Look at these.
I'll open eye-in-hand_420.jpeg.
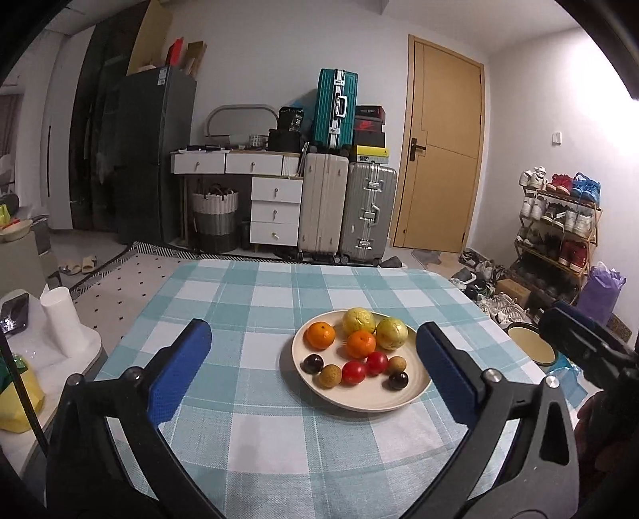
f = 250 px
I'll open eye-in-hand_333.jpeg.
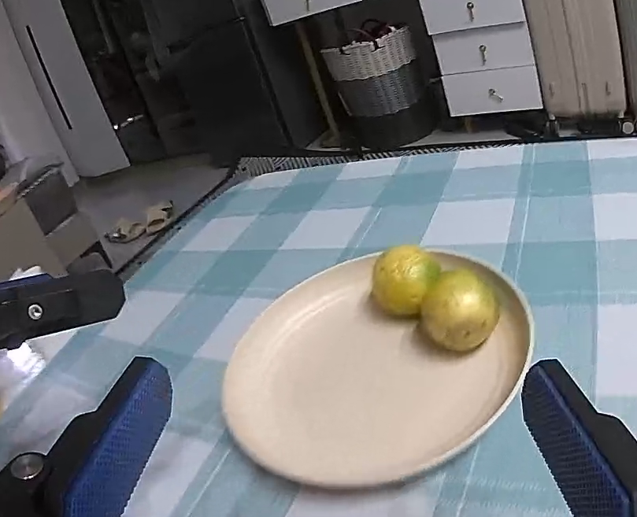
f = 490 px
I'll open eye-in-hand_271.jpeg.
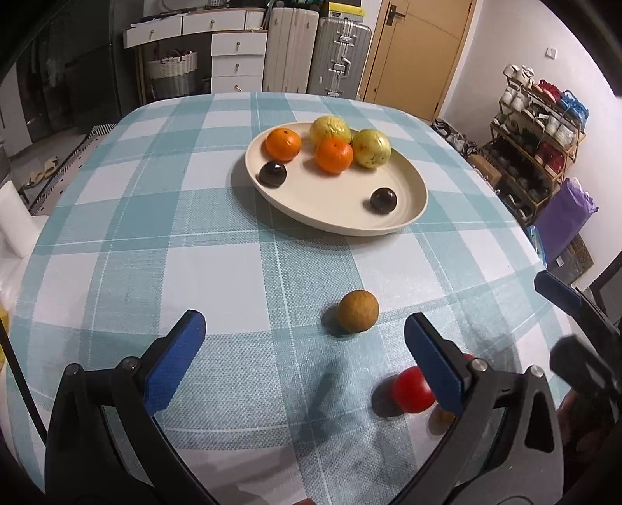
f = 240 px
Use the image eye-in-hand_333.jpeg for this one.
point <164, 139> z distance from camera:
2.86 m
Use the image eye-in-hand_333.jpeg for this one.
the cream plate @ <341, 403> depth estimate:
0.31 m
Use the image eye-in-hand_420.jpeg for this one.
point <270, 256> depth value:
2.09 m
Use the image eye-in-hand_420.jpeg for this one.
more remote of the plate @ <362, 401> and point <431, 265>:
point <431, 265>
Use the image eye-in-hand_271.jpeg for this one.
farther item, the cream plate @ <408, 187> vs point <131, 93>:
point <131, 93>
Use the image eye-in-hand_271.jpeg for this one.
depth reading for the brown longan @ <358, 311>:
0.16 m
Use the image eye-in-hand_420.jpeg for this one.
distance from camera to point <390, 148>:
2.30 m
